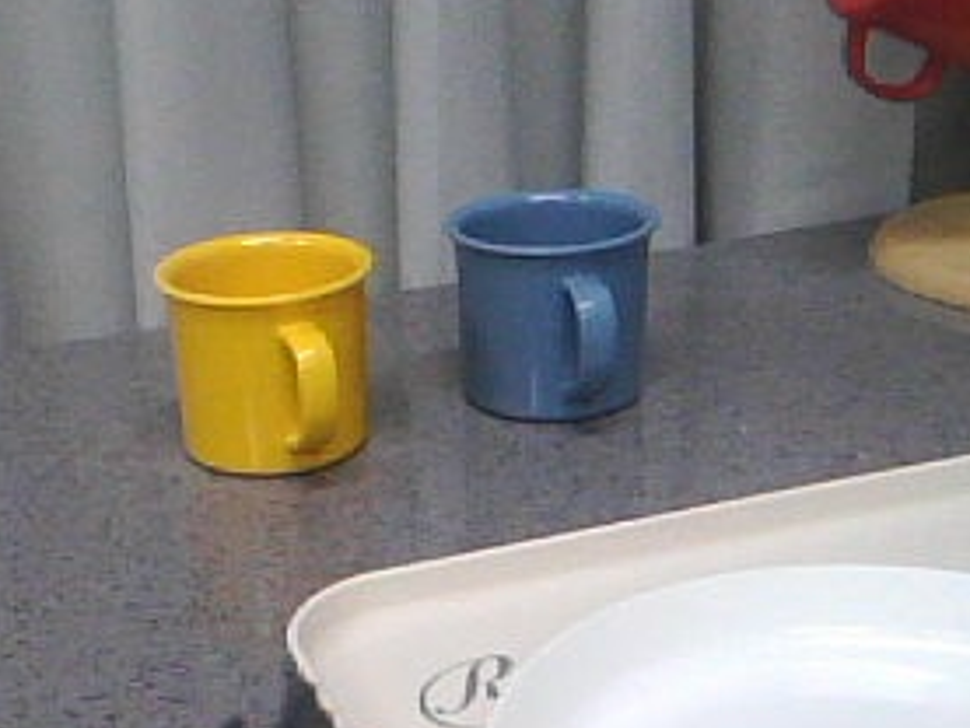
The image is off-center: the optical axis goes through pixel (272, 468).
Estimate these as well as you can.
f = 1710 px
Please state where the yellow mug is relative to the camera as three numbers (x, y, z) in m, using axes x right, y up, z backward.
[-0.003, 0.056, -0.576]
